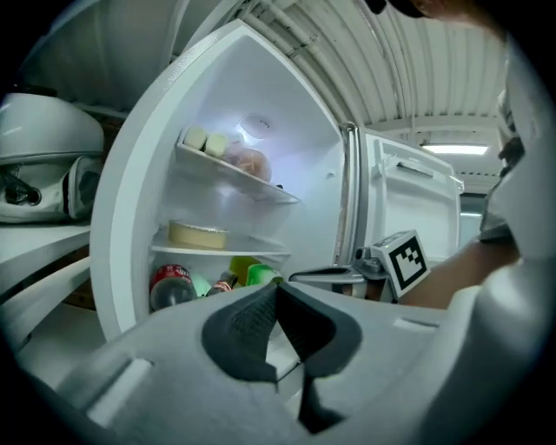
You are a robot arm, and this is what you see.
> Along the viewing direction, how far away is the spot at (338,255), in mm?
355 mm
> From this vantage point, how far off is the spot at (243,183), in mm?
404 mm
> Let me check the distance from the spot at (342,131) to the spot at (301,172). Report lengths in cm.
22.0 cm
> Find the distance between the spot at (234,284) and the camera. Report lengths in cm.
45.3 cm
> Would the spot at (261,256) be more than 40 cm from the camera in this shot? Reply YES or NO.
YES
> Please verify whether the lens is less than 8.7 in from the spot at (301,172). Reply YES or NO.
NO
